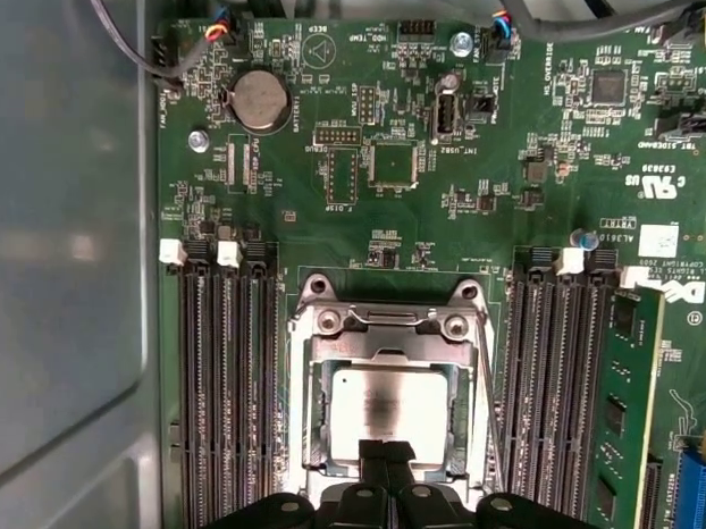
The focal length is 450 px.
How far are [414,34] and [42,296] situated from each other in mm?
140

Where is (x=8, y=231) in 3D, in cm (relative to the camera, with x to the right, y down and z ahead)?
(-8.2, -0.8, 10.6)

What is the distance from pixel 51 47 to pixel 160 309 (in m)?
0.092

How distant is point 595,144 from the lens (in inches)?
6.23

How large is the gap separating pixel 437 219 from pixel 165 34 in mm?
120

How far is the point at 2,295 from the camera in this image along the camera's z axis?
0.104 metres

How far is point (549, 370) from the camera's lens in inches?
6.47

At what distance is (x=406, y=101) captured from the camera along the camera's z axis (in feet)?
0.528

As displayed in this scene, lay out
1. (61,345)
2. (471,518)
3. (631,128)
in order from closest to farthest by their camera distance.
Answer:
(471,518), (61,345), (631,128)

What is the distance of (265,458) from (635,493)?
0.128 m

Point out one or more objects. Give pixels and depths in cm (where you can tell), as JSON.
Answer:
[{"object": "thin wire locking lever", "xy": [486, 381]}, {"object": "memory stick", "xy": [619, 422], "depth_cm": 14.7}, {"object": "cpu cover", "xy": [380, 350], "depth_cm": 16.4}]

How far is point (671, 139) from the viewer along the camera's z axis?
15.7 centimetres

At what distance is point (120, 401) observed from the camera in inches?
6.07

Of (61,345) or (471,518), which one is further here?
(61,345)

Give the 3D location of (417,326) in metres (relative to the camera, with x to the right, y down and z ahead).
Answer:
(0.023, 0.023, 0.164)

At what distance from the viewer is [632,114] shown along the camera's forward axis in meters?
0.157

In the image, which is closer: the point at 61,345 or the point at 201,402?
the point at 61,345

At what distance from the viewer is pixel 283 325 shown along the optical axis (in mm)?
170
